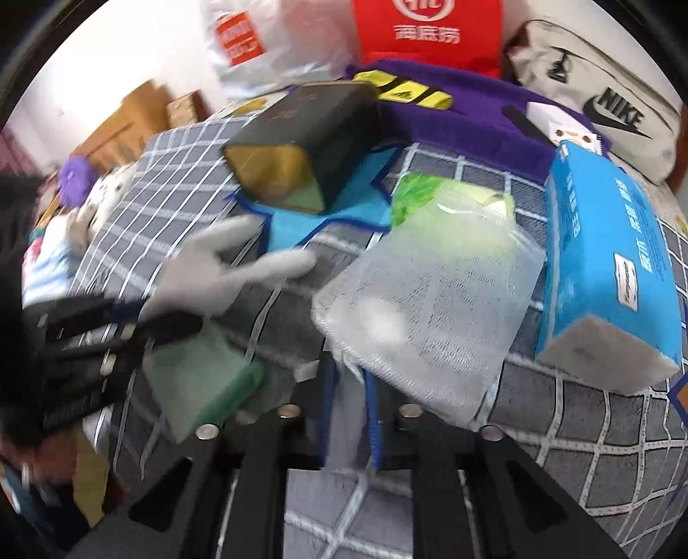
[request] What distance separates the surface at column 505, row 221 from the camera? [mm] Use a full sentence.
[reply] The surface at column 505, row 221 sits 125 millimeters from the camera.
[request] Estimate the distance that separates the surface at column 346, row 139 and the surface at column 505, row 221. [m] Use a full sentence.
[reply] In the real scene, the surface at column 346, row 139 and the surface at column 505, row 221 are separated by 0.120 meters, point to point.
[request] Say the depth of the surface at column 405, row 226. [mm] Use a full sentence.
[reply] The surface at column 405, row 226 has a depth from the camera of 125 millimeters.
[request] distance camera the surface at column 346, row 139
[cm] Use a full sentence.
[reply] Along the camera's viewing axis, the surface at column 346, row 139 is 16.6 centimeters out.
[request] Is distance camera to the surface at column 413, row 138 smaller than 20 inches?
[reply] yes
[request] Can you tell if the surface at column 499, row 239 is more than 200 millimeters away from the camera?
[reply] no
